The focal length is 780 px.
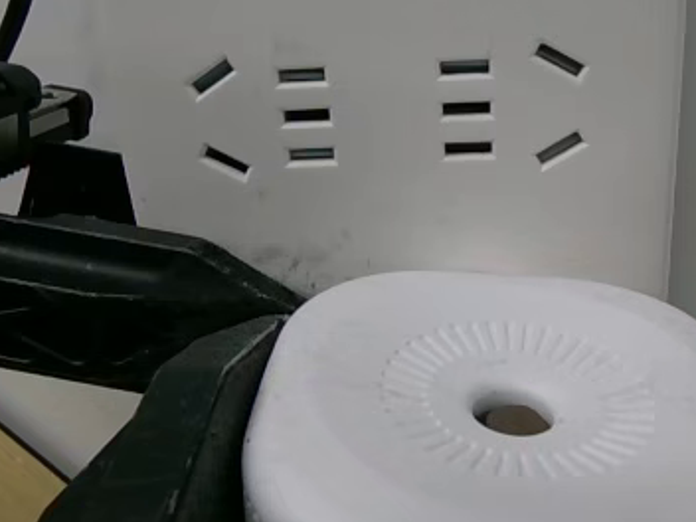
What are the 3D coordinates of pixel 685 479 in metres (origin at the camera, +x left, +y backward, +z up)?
(-0.030, -0.067, -0.020)

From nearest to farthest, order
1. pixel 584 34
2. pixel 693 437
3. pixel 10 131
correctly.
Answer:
pixel 693 437
pixel 584 34
pixel 10 131

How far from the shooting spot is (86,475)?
2.66 inches

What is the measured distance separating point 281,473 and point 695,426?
0.040 meters

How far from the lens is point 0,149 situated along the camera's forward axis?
14.3cm

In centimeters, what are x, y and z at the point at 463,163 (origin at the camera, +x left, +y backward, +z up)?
(-1.7, -11.4, 1.4)

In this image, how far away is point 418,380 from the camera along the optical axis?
8.5 centimetres

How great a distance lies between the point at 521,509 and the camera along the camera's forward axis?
0.066m

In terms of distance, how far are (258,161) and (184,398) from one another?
0.054 metres

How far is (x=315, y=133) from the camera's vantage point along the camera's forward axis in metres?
0.117

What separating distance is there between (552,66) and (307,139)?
37 millimetres

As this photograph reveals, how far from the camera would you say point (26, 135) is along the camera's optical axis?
14.9cm

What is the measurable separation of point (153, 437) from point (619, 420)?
1.78 inches

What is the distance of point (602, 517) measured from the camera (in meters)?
0.064

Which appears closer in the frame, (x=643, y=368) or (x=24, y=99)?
(x=643, y=368)

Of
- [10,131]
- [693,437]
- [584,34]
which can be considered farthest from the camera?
[10,131]

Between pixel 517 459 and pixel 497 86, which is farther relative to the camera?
pixel 497 86

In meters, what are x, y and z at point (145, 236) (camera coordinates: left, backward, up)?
(0.030, -0.122, 0.004)

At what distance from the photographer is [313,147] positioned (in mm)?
120

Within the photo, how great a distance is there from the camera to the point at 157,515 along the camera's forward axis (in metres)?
0.063

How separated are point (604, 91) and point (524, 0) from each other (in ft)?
0.056

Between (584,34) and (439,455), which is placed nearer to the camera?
(439,455)
